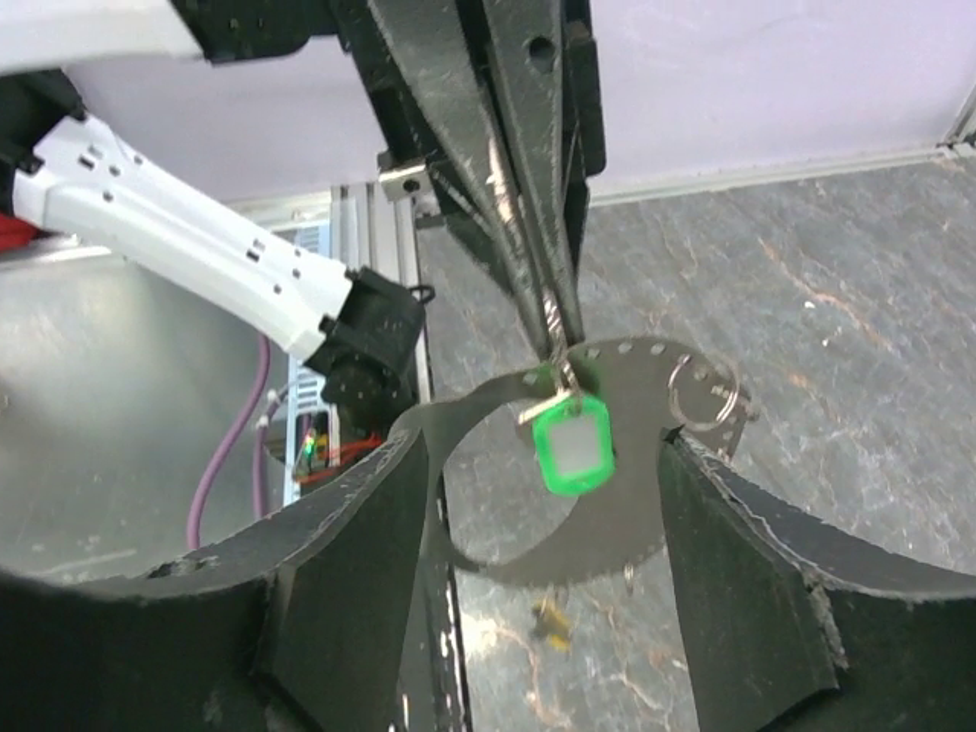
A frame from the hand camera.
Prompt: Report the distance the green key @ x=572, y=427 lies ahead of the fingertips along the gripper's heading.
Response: About 1.9 centimeters

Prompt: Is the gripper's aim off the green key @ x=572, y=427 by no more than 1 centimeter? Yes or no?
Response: No

